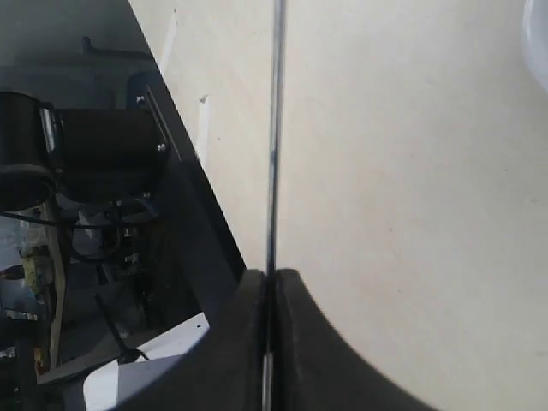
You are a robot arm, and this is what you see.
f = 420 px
Operator: How far is it from pixel column 473, row 317 over to pixel column 467, row 374?
1) 0.008 m
2) 0.014 m
3) 0.026 m
Robot: 3
Operator: If I'm looking through this camera, how far away is pixel column 220, row 53?
1) 0.199 m
2) 0.610 m
3) 0.348 m
Robot: 3
Operator: What distance separates pixel column 217, row 293 from the camera?
1) 0.548 m
2) 0.387 m
Robot: 2
Operator: Estimate how far from the lens pixel column 256, row 134 is.
1) 0.311 m
2) 0.597 m
Robot: 1
Operator: Between pixel column 328, row 209 and pixel column 434, row 50, which is at greater depth?
1) pixel column 328, row 209
2) pixel column 434, row 50
Robot: 1
Operator: If I drew a straight line from pixel column 434, row 50 to pixel column 220, row 53, how long would it be?
1) 0.203 m
2) 0.285 m
3) 0.144 m
Robot: 1
Operator: Pixel column 473, row 317 — depth?
1) 0.181 m
2) 0.100 m
3) 0.328 m
Robot: 1
Operator: please estimate depth for pixel column 467, row 374
1) 0.306 m
2) 0.185 m
Robot: 2
